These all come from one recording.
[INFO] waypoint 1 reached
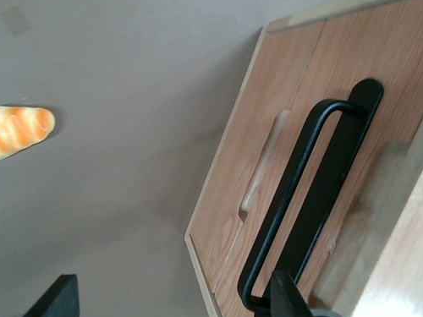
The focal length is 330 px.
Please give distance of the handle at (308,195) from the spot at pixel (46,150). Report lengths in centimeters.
approximately 33.2 centimeters
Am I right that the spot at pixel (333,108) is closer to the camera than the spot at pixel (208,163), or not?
yep
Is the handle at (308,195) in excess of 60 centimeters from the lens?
nope
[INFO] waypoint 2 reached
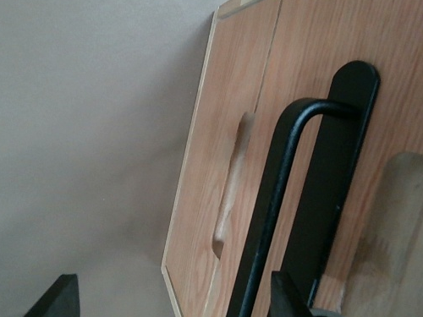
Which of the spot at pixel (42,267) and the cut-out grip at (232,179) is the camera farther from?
the spot at pixel (42,267)
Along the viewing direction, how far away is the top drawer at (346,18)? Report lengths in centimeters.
approximately 16.7 centimeters
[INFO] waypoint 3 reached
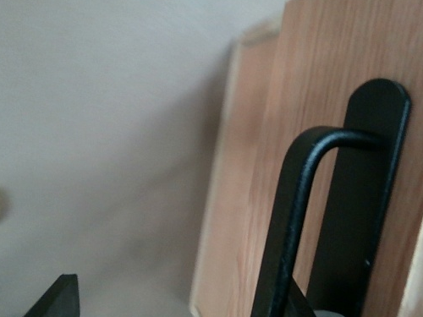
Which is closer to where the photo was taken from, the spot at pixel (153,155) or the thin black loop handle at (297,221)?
the thin black loop handle at (297,221)
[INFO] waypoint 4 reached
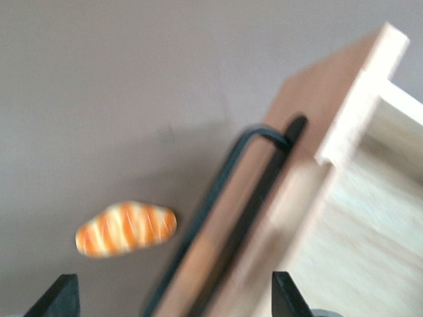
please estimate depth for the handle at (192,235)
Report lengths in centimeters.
approximately 21.2 centimeters
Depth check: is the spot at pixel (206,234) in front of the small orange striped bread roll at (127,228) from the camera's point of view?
yep
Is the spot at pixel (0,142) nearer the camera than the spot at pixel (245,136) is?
nope
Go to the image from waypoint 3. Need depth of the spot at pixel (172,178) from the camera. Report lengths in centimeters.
approximately 35.3 centimeters
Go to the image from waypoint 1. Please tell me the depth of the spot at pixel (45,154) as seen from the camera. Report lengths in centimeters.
approximately 41.2 centimeters
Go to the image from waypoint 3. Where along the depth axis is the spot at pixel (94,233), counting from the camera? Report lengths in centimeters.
approximately 33.9 centimeters
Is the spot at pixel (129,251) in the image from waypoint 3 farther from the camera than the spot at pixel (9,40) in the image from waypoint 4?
nope
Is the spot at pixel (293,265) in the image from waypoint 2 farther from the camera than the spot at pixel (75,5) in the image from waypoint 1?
nope
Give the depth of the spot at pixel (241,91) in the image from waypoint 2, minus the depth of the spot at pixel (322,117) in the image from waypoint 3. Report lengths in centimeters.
9.9 centimeters
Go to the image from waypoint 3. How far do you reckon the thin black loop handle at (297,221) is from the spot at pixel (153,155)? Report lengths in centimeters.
approximately 24.7 centimeters
